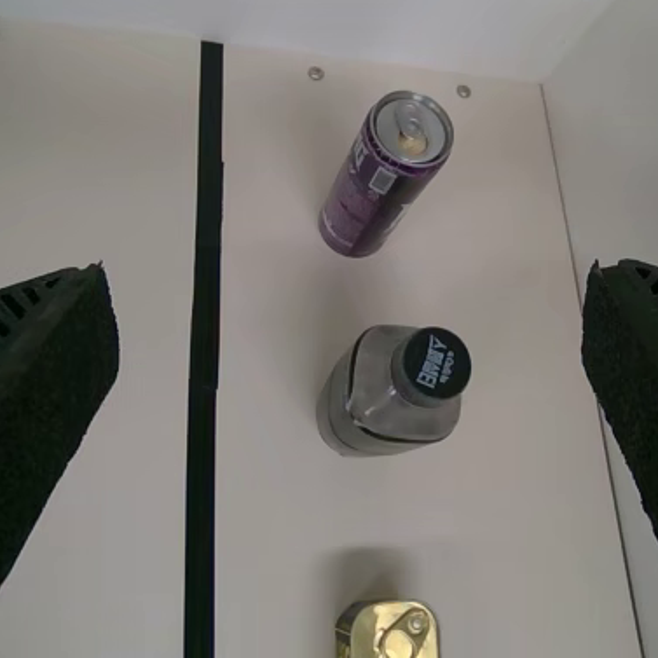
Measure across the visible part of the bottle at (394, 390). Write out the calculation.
Physical size ≈ 7.4 cm
Opposite edges: (394, 325), (394, 452)
Size in pixels = 452 - 325 = 127 px
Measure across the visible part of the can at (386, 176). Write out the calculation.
Physical size ≈ 5.1 cm
Opposite edges: (350, 151), (414, 196)
Size in pixels = √((414 - 350)² + (196 - 151)²) = 78 px
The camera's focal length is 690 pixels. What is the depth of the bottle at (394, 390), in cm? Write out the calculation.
Distance = focal length · physical size / size in pixels = 690 · 7.4 / 127 = 40.2 cm
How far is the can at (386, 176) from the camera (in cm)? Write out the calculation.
Distance = focal length · physical size / size in pixels = 690 · 5.1 / 78 = 45.1 cm
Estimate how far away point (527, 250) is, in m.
0.600
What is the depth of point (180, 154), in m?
0.534
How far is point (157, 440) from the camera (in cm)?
45.1
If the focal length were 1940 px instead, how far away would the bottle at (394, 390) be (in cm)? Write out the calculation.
Distance = focal length · physical size / size in pixels = 1940 · 7.4 / 127 = 113.0 cm
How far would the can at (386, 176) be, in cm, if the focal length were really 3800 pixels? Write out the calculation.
Distance = focal length · physical size / size in pixels = 3800 · 5.1 / 78 = 248.5 cm
